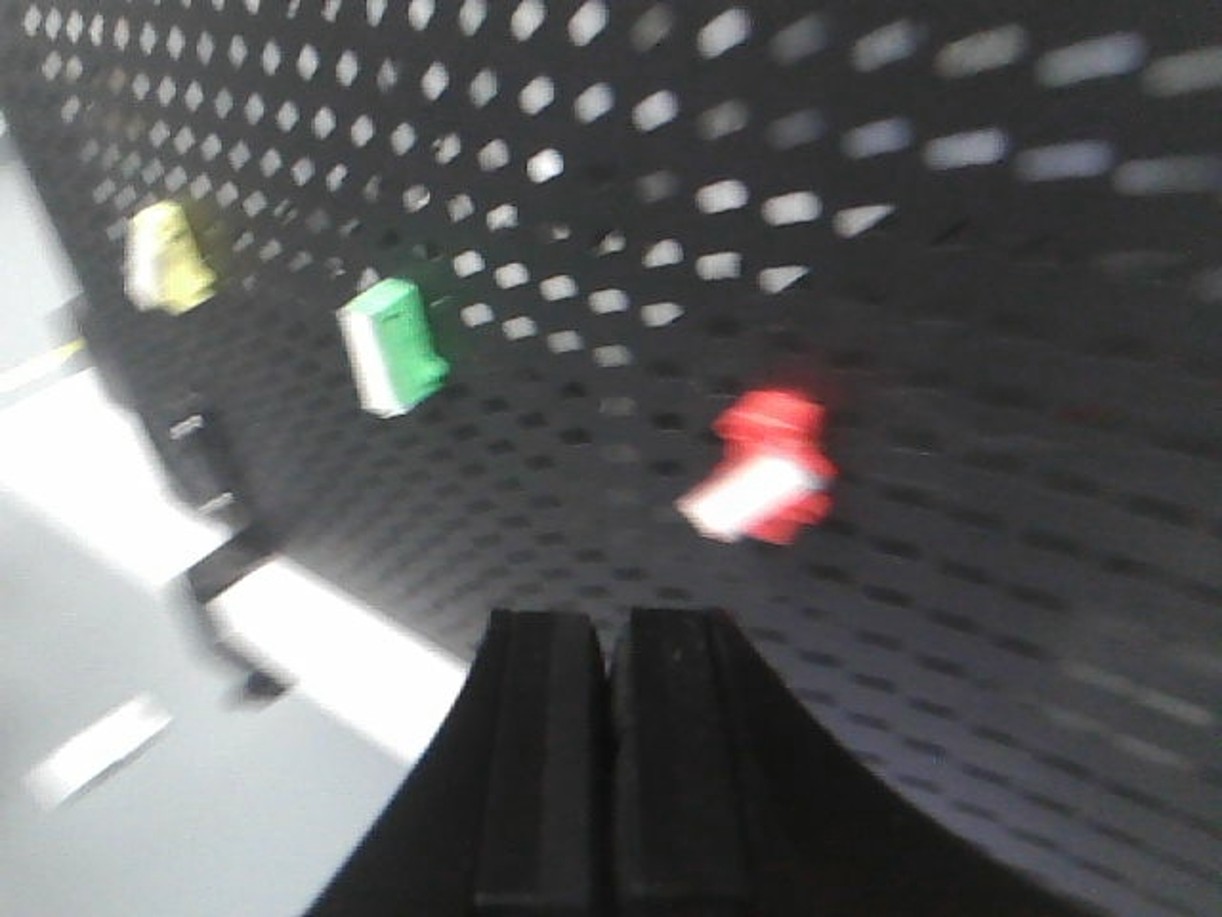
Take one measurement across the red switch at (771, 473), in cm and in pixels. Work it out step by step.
Real size ≈ 3.0 cm
Edges: (727, 452), (830, 502)
Size in the image = √((830 - 727)² + (502 - 452)²) = 114 px
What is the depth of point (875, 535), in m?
0.235
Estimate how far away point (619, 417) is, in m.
0.268
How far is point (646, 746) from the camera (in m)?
0.081
